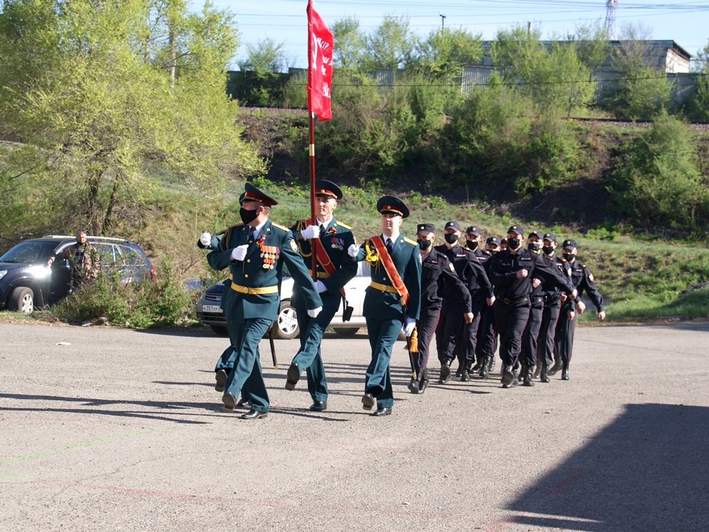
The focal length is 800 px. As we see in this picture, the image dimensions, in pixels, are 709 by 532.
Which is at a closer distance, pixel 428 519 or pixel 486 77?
pixel 428 519

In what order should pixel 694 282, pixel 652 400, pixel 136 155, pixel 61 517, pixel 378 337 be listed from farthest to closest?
pixel 694 282 > pixel 136 155 > pixel 652 400 > pixel 378 337 > pixel 61 517

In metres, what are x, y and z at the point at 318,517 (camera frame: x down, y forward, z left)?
(1.50, 4.79, 0.22)

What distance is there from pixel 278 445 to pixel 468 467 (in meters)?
1.55

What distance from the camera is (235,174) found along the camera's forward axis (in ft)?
109

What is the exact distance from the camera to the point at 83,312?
52.1 feet

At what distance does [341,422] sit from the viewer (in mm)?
7605

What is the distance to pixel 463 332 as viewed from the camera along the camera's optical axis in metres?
11.1

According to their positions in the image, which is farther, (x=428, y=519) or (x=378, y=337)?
(x=378, y=337)

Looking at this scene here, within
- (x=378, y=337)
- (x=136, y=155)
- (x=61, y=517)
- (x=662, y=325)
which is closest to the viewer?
(x=61, y=517)

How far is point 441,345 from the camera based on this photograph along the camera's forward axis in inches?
418

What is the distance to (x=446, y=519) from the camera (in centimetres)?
487

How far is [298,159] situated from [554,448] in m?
42.5

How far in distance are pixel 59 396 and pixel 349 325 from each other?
29.2 ft

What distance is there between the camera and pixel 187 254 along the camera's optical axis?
72.7 ft

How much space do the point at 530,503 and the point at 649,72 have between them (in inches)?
2480

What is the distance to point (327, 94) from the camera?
9023 mm

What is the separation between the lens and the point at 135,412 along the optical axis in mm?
7527

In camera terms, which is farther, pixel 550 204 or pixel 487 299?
pixel 550 204

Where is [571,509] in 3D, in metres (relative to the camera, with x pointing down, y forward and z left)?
(1.58, 5.20, -1.41)

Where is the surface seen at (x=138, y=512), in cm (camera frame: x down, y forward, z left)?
(145, 469, 127)

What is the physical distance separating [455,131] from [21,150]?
30.3 meters

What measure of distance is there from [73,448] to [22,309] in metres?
11.1
